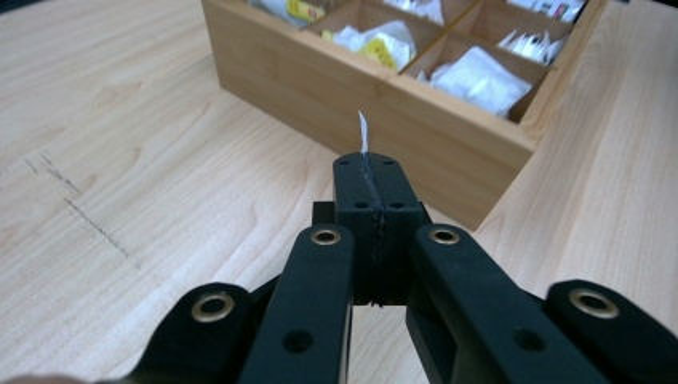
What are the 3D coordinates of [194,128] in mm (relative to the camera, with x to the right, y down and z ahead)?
(-108, -47, 257)

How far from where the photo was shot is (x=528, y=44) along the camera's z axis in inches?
9.60

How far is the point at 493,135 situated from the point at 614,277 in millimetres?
129

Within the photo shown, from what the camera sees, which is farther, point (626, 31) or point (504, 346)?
point (626, 31)

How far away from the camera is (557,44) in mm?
247

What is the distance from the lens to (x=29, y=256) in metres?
0.189

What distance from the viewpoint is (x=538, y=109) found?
0.180m

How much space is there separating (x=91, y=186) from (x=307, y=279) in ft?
0.719

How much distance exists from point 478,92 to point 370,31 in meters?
0.092

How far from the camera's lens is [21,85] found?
272 millimetres

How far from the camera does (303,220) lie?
8.50 inches

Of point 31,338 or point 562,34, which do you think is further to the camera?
point 562,34

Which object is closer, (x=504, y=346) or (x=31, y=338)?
(x=504, y=346)

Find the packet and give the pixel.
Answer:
[363, 133]

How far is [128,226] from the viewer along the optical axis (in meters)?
0.205

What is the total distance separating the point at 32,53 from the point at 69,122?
0.105m

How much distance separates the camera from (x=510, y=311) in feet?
0.172

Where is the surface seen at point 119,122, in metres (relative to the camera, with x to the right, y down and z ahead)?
(-0.163, -0.052, 0.255)
